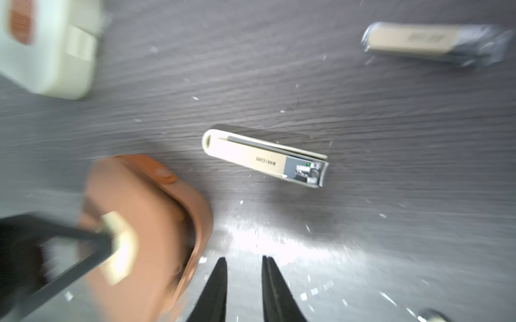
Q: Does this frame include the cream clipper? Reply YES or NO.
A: YES.
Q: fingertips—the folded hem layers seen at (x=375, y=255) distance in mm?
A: No folded hem layers in view, so I can't say.
